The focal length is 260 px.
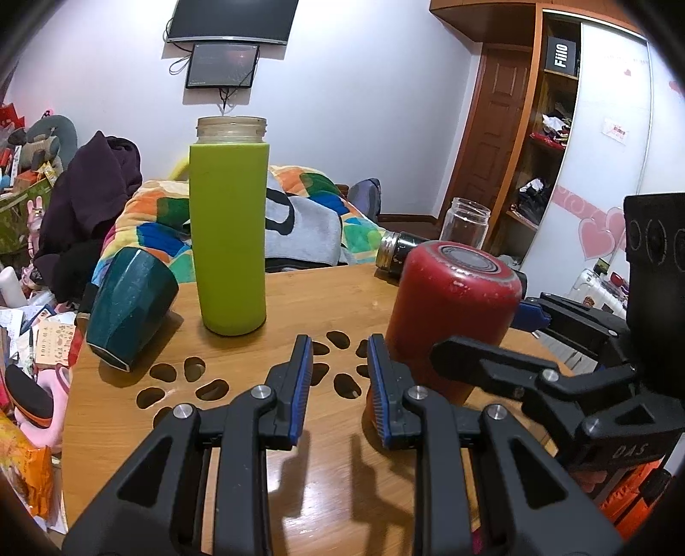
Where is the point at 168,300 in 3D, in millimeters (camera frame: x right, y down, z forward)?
(-151, 21, 191)

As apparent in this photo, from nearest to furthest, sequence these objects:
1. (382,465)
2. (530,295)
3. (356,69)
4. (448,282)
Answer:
(448,282) → (382,465) → (530,295) → (356,69)

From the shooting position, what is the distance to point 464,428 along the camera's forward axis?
0.212ft

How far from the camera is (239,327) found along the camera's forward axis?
0.708 feet

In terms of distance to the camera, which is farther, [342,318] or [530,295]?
[530,295]

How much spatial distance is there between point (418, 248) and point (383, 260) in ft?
0.741

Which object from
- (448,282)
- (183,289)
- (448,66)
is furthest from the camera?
(448,66)

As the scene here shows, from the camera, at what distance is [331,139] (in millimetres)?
1671

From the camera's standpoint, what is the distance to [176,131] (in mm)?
1156

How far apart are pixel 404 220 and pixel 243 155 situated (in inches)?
95.48

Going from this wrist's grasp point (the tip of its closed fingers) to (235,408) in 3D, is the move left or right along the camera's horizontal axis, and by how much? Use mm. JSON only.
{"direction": "left", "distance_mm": 33}

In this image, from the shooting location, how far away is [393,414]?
72 millimetres

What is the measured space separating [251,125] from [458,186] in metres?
2.502

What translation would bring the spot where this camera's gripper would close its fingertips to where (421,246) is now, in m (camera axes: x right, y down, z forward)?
(0.036, -0.048, -0.015)

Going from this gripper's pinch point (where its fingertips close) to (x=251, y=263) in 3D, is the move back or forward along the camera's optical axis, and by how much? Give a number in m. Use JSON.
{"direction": "forward", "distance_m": 0.069}

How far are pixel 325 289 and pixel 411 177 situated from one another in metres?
2.163

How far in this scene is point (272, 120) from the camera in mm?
1415

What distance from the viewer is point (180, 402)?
0.488 ft

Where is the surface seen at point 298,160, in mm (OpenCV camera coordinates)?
(-304, -791, 1664)

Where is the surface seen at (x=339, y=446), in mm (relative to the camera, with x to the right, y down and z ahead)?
(-3, 113, 148)

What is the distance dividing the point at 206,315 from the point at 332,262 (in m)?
0.293

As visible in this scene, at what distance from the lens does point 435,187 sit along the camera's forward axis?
2.382 m

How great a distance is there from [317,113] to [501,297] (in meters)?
1.802

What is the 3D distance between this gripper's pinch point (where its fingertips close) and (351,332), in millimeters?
124

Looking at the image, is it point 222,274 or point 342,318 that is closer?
point 222,274

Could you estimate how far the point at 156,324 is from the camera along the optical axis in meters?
0.175

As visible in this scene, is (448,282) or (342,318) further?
(342,318)
